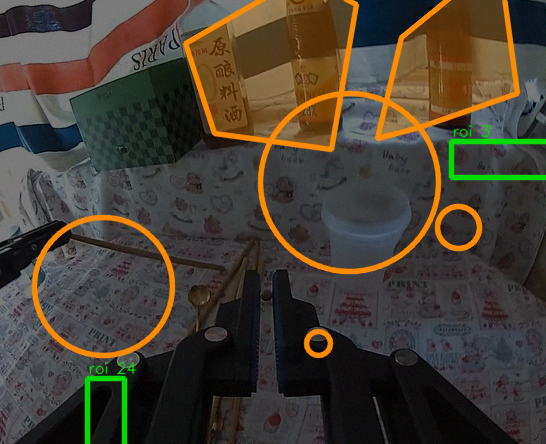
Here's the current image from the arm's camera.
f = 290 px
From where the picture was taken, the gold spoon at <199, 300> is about 32.7 centimeters away.
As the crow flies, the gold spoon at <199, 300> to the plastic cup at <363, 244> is 19.9 centimeters.
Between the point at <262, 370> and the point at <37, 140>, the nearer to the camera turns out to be the point at <262, 370>.
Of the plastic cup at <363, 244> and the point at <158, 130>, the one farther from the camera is the point at <158, 130>.
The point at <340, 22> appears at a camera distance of 24.9 centimeters.
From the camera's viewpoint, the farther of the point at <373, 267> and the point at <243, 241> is the point at <243, 241>.
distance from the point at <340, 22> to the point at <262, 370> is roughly 37.2 centimeters
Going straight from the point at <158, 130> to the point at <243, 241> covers 20.7 centimeters.
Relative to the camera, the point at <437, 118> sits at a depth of 31.1 centimeters.
